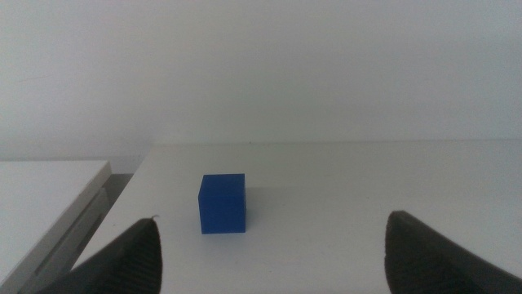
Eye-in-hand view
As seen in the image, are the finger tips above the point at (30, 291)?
Yes.
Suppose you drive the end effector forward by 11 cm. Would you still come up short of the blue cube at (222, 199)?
Yes.
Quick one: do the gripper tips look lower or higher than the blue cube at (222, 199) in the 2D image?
Lower.
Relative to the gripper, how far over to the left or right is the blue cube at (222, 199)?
5 cm to the left.
